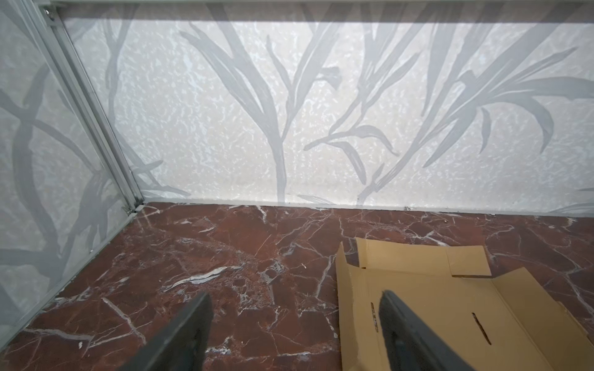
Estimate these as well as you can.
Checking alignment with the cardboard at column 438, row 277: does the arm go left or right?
right
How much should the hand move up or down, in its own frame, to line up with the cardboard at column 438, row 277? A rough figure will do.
down by 8in
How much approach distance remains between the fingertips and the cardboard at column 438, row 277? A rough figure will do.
8in
